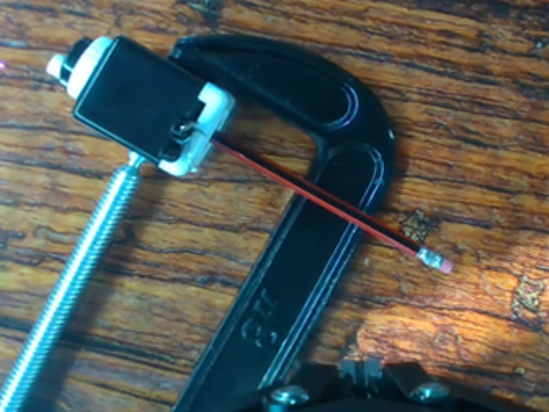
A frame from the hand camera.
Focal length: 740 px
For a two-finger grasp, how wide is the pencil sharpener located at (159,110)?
4.2 cm

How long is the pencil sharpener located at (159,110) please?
7.6 cm

